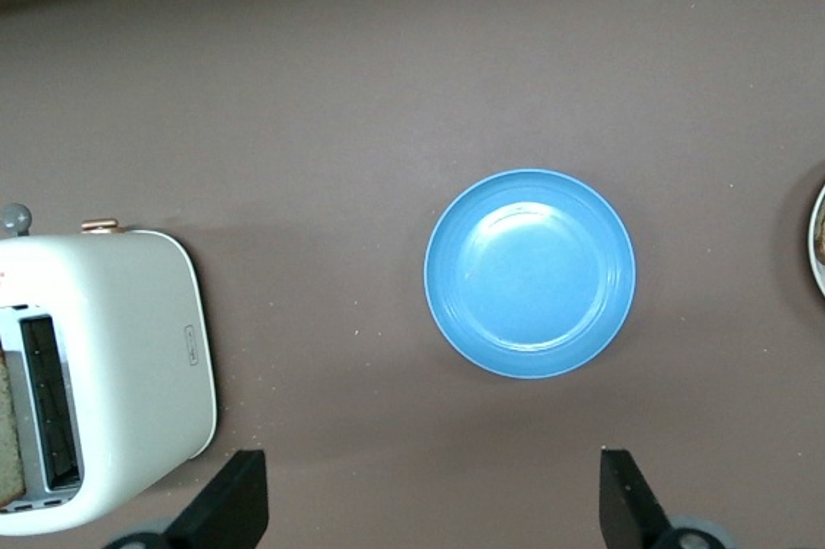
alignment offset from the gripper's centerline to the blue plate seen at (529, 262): Right: 6.6 cm; up: 1.4 cm
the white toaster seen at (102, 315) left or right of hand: Left
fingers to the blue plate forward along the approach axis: 38.7 cm
